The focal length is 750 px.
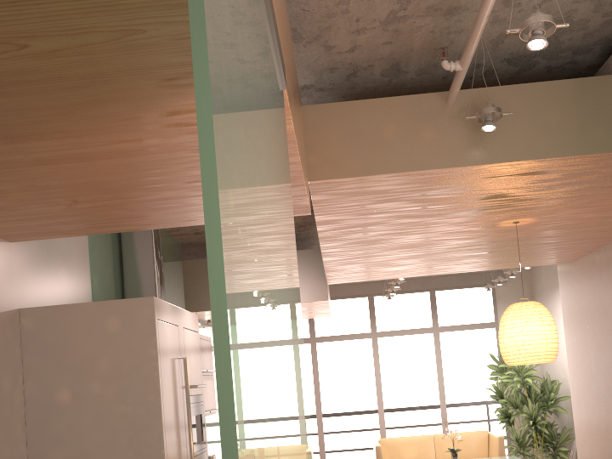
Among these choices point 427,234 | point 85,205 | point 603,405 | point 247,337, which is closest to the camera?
point 247,337

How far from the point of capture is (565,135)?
391 cm

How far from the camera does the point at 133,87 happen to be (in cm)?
215

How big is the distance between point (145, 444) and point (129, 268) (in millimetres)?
2240

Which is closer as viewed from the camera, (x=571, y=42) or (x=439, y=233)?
(x=571, y=42)

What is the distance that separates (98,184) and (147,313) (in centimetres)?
104

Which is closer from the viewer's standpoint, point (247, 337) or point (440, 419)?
point (247, 337)

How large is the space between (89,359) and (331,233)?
207cm

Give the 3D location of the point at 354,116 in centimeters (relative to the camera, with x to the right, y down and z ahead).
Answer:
(25, -57, 398)

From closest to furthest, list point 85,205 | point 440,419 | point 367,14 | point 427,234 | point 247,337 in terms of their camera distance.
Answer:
point 247,337
point 85,205
point 367,14
point 427,234
point 440,419

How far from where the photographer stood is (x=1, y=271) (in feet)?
12.4

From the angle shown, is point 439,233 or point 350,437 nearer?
point 439,233

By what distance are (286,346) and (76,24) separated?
3.11ft

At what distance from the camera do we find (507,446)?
11001 mm

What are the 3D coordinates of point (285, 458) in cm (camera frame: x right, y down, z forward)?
(-3, 33, 106)

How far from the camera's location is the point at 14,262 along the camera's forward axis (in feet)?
13.0

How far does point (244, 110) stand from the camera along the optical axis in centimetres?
97

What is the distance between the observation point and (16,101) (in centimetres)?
217

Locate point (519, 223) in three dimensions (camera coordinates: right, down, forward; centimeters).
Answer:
(156, -4, 554)

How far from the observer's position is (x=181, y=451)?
13.5ft

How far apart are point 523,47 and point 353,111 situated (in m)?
0.94

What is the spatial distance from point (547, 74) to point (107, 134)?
2859 mm

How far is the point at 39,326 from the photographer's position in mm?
3898
